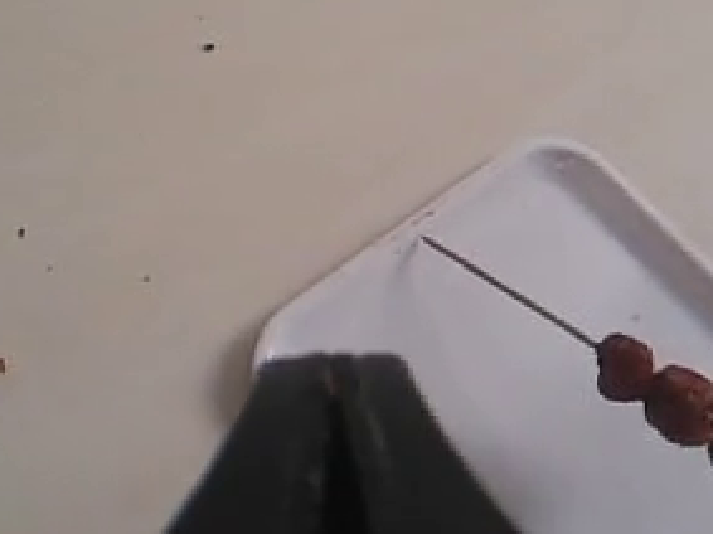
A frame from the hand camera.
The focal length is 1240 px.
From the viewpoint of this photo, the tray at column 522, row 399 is 50.2 cm away.
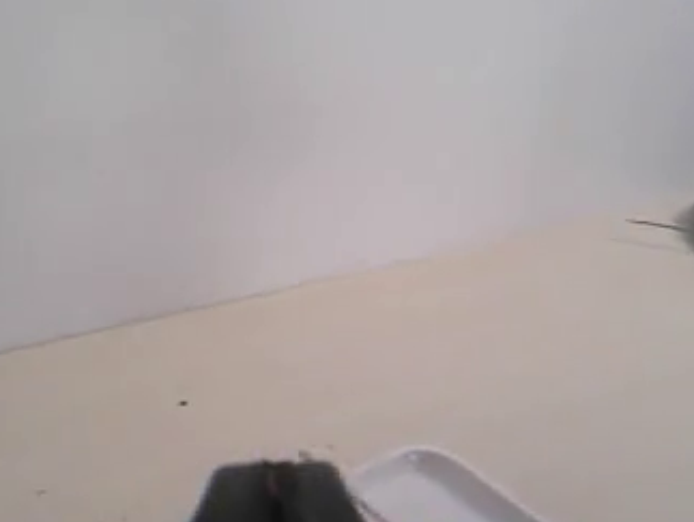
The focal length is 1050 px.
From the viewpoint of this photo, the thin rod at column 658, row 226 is 102.4 cm away.
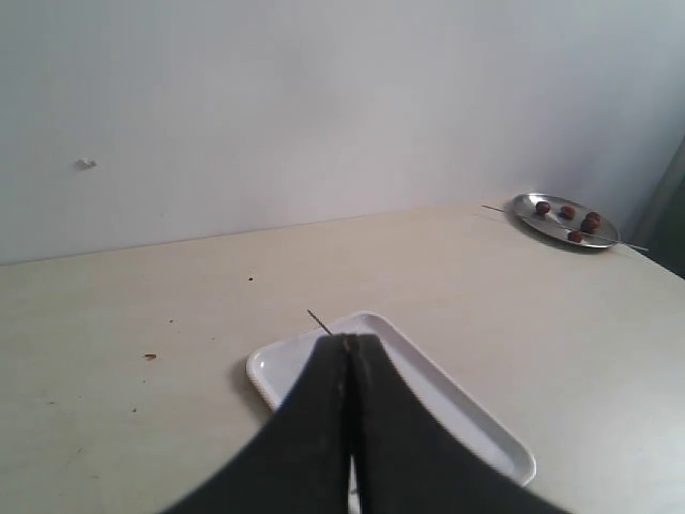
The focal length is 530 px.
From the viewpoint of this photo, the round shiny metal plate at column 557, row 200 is 108.3 cm away.
